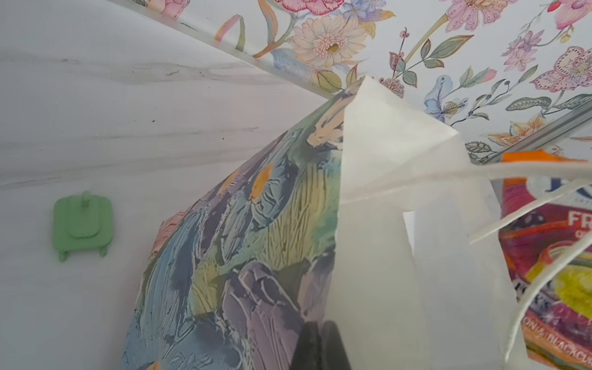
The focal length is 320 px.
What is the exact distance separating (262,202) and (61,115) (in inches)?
12.52

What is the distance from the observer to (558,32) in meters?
0.57

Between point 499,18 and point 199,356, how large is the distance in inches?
27.08

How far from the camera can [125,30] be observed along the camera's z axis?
1.440 feet

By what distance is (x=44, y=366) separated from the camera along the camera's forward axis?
270 millimetres

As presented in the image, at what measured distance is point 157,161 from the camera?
0.38m

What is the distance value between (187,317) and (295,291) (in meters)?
0.08

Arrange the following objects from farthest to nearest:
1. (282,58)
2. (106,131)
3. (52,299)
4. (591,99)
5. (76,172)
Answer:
1. (591,99)
2. (282,58)
3. (106,131)
4. (76,172)
5. (52,299)

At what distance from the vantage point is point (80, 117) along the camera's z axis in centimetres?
36.0

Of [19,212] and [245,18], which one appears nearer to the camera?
[19,212]

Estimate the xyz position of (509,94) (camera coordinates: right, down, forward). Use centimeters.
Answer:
(51.2, -20.4, 71.1)

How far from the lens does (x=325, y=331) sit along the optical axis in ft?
0.29

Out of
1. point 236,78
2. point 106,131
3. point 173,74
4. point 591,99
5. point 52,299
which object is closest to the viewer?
point 52,299

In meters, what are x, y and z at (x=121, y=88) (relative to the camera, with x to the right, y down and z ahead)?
(-0.211, -0.112, 0.400)

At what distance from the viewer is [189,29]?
0.52m

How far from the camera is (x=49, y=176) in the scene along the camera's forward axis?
0.32 metres

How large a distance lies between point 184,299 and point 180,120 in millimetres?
297

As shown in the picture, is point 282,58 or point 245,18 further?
point 282,58

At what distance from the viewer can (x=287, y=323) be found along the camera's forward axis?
109 mm

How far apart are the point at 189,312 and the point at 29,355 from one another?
0.628 ft

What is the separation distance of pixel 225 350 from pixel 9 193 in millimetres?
284

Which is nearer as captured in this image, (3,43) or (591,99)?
(3,43)

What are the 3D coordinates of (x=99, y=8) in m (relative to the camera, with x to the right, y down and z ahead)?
(-0.261, -0.222, 0.433)
